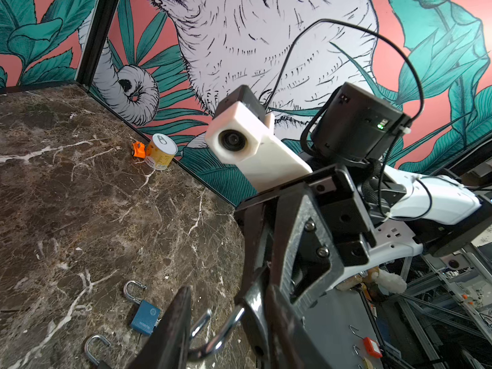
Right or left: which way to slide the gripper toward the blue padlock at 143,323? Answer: Left.
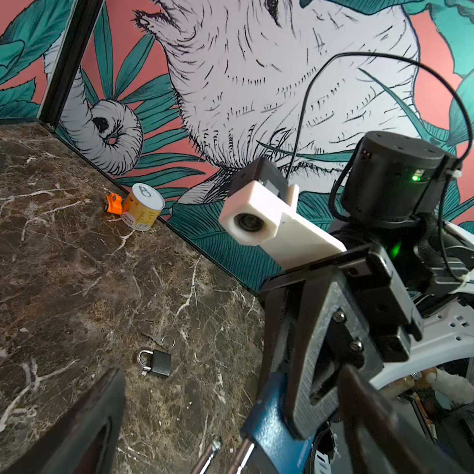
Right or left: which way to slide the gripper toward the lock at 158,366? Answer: Left.
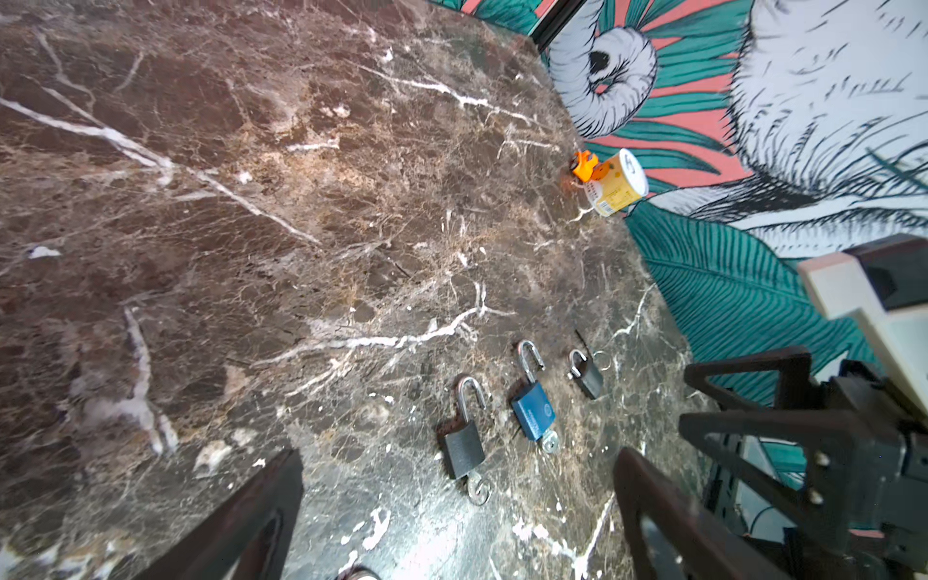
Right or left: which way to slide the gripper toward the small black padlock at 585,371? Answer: Right.
